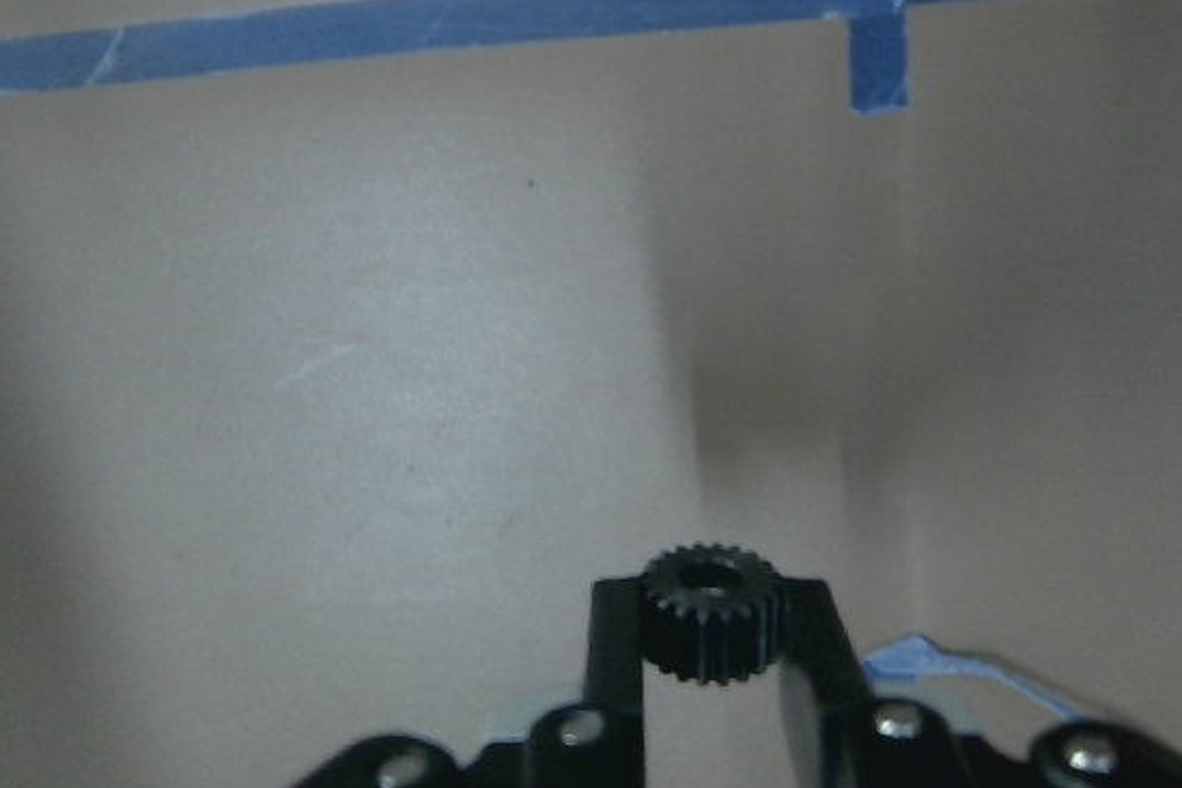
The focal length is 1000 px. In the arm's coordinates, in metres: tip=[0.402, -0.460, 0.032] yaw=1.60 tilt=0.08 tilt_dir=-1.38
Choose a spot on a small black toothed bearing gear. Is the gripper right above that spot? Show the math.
Small black toothed bearing gear: pixel (709, 595)
Where the gripper would land: (708, 642)
Offset right in the image ~ 0.000 m
Offset up in the image ~ 0.012 m
Image right, in the arm's axes = (cos(yaw), sin(yaw)) = (cos(1.60), sin(1.60)) = (-0.029, 1.000)
Image up, in the arm's axes = (-sin(yaw), cos(yaw)) = (-1.000, -0.029)
Move = offset right * image right + offset up * image up = 0.000 * (-0.029, 1.000) + 0.012 * (-1.000, -0.029) = (-0.012, 0.000) m
Target = tip + move = (0.402, -0.460) + (-0.012, 0.000) = (0.390, -0.460) m
Distance to move = sqrt((-0.012)**2 + 0.000**2) = 0.012 m
Lined up (within 0.02 m)? 0.012 < 0.02, so yes
